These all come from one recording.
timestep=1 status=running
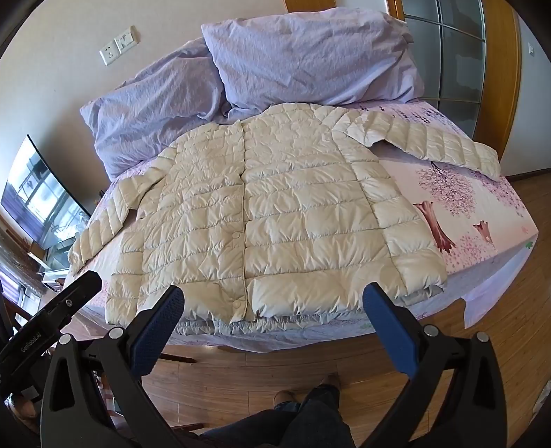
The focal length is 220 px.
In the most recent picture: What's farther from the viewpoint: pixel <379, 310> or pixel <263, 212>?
pixel <263, 212>
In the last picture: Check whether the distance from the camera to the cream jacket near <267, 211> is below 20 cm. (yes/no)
no
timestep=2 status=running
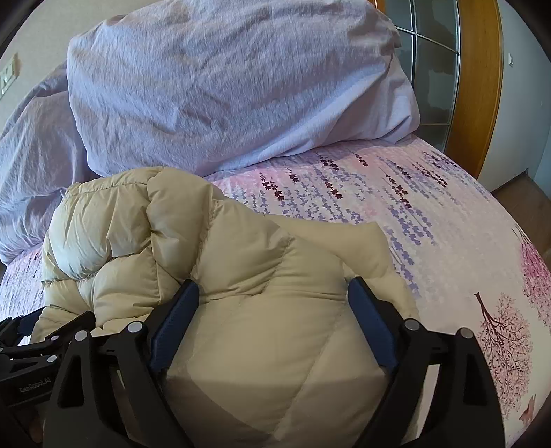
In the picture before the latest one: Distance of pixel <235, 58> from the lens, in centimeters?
about 46.0 cm
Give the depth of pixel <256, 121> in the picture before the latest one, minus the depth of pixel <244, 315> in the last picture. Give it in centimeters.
43.2 cm
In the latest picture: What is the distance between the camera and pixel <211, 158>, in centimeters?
about 28.5 cm
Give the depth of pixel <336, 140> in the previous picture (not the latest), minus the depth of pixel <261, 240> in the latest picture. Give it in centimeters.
29.3 cm
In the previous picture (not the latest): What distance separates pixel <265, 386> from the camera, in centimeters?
about 78.3 cm
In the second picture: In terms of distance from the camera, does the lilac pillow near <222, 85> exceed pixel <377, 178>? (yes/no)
no
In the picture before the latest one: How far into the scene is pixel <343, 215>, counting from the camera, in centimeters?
about 28.6 cm
